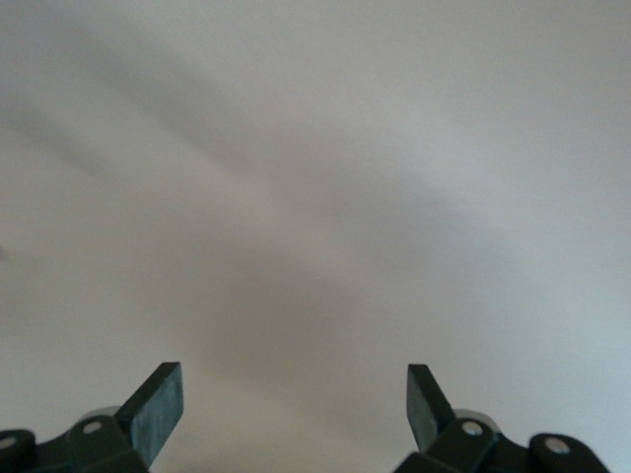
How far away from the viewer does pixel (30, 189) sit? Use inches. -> 11
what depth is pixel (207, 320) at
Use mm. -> 347
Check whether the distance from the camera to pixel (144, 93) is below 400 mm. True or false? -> true
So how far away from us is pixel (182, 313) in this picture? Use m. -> 0.34
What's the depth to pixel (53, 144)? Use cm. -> 27
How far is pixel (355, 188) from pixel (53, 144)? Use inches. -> 9
